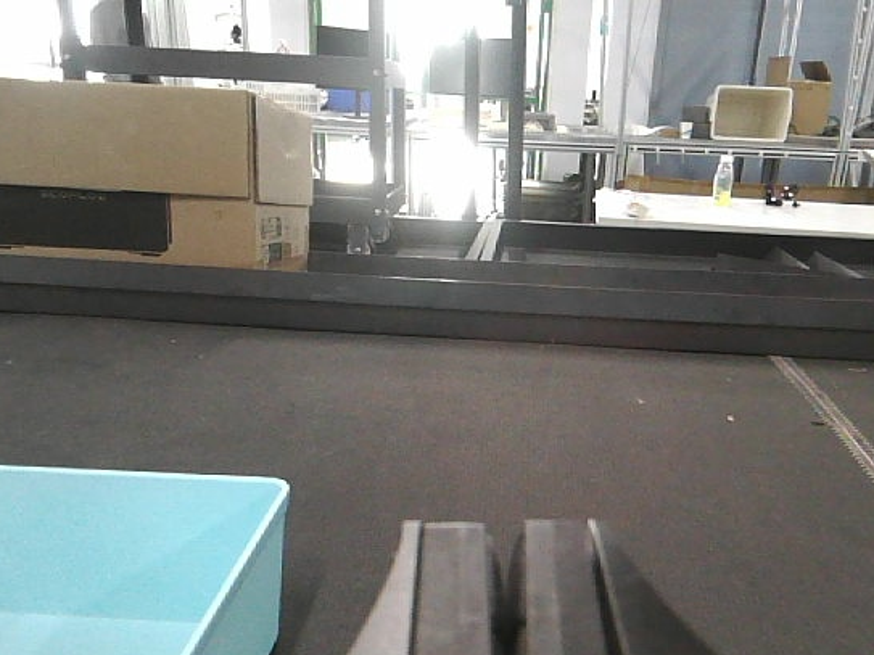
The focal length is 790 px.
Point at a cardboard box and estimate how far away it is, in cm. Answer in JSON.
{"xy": [98, 168], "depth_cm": 99.2}
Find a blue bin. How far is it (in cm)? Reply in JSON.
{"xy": [134, 583], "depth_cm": 50.0}
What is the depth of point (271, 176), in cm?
108.7
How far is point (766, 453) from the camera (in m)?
0.76
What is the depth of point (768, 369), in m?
0.98
